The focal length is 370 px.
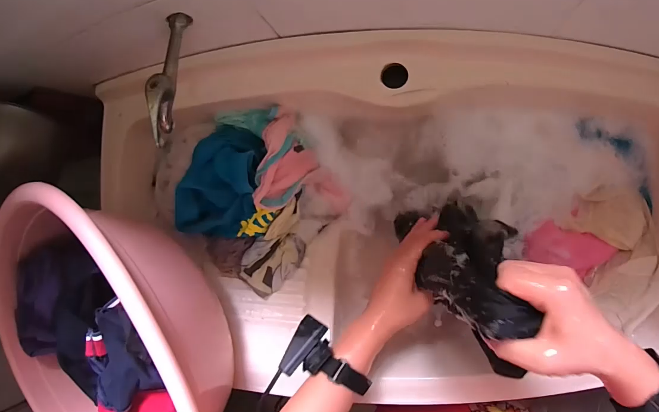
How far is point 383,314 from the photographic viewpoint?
0.388m

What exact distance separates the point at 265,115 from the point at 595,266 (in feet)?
1.817

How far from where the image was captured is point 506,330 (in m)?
0.211

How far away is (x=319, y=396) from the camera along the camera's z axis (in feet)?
1.120

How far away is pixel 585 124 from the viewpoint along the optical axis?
45.1 cm

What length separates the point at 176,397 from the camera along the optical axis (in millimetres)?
276

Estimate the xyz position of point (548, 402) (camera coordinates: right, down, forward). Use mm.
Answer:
(791, 754, 1054)

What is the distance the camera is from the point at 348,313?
1.817 feet

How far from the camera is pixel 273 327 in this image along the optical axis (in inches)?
20.23

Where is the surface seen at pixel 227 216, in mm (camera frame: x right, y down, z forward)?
(-150, 14, 521)

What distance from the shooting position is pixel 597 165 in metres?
0.457

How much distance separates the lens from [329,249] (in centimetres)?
55.7

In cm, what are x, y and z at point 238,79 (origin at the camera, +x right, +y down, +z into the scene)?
(-13.0, -17.0, 47.1)

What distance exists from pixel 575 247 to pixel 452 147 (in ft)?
0.808

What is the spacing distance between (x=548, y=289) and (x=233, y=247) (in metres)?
0.452
